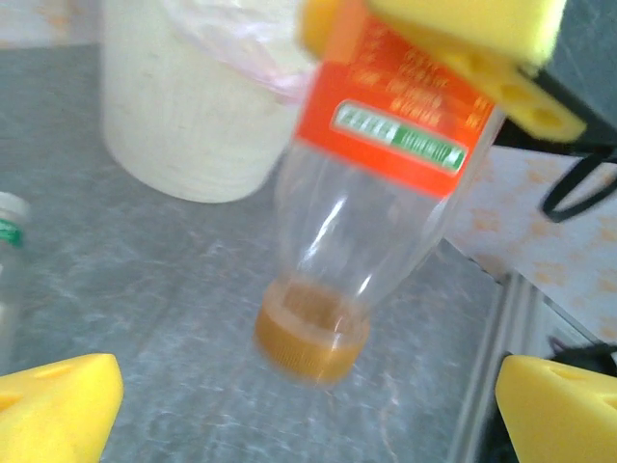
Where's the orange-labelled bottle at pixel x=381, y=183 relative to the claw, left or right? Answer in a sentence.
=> To line up with the orange-labelled bottle at pixel x=381, y=183, the gripper must shift right.
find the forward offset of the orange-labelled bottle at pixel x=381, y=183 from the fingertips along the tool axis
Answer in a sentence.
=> The gripper's remaining advance to be level with the orange-labelled bottle at pixel x=381, y=183 is 3.1 centimeters.
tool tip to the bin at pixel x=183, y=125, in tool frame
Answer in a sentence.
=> Getting the fingertips onto the bin at pixel x=183, y=125 requires moving 12.1 centimeters left, 0.6 centimeters up and 29.9 centimeters forward.
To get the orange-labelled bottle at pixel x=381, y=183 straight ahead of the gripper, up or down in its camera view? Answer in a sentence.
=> In the camera picture, the jaws need to travel toward the orange-labelled bottle at pixel x=381, y=183 by going up.
